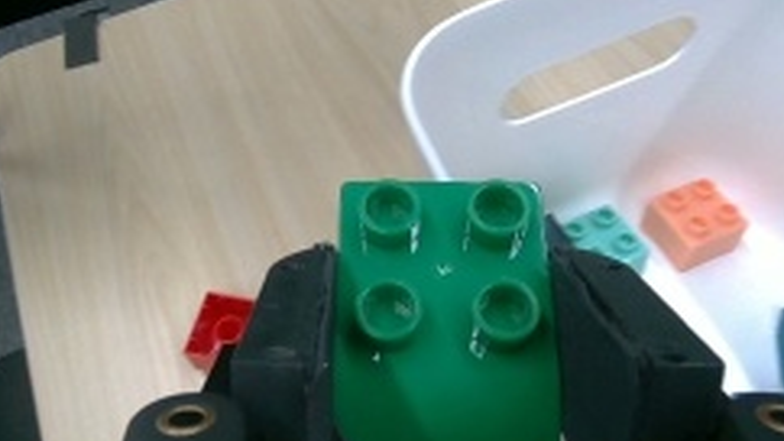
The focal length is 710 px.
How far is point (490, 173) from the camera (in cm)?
28.2
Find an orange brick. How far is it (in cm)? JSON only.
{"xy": [694, 225], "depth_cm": 31.2}
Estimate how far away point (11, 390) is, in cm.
40.8
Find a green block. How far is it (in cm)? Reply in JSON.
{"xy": [445, 361], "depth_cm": 9.3}
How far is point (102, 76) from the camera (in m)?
0.427
